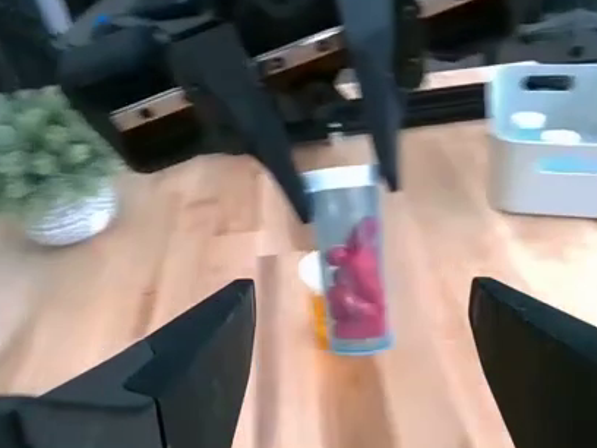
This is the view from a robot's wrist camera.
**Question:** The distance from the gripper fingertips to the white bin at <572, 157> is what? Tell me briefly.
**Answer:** It's 36.6 centimeters.

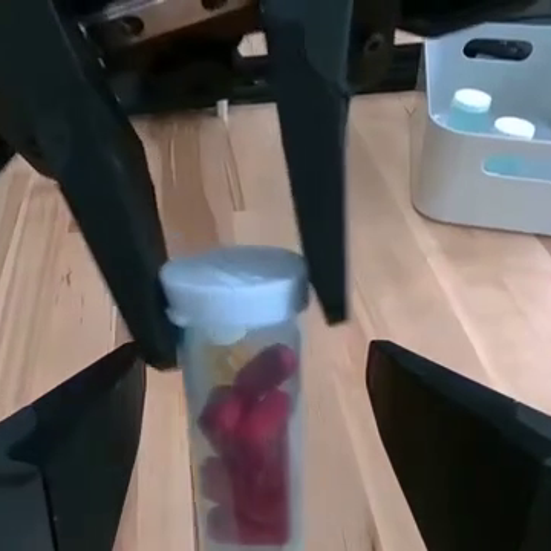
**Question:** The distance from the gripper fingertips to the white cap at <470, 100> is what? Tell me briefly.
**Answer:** It's 36.9 centimeters.

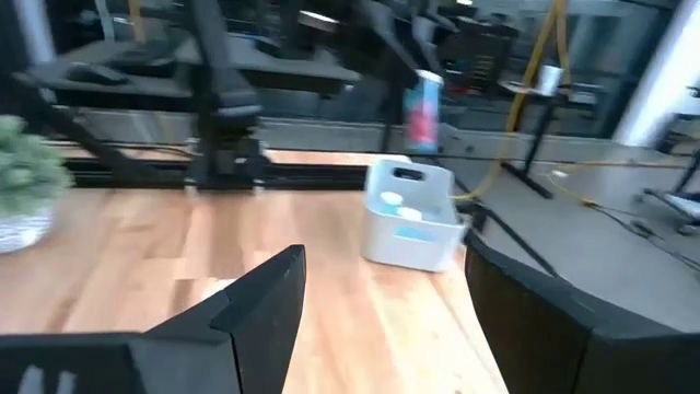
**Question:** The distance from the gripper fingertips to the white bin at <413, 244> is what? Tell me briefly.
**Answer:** It's 36.6 centimeters.

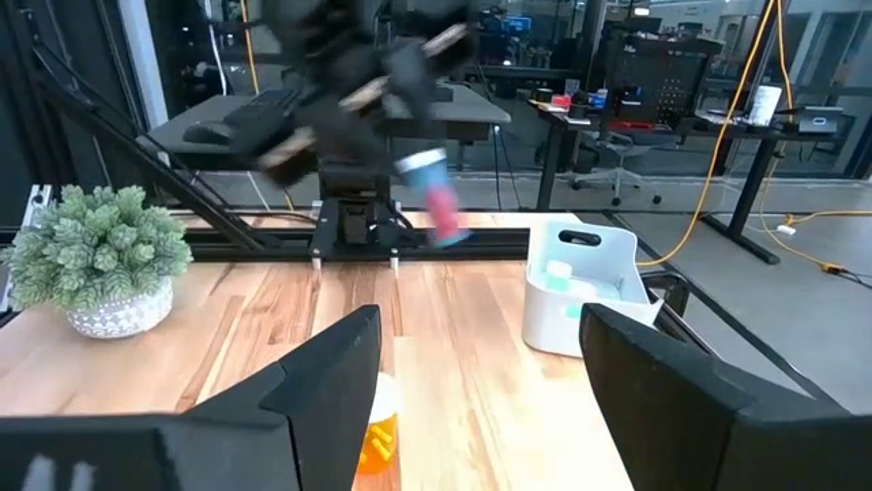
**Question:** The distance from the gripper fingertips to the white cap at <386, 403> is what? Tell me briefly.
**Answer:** It's 23.7 centimeters.

